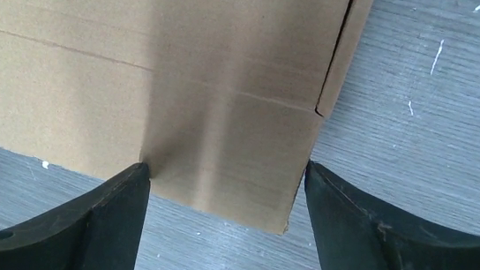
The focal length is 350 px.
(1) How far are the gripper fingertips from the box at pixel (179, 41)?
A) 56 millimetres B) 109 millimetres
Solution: A
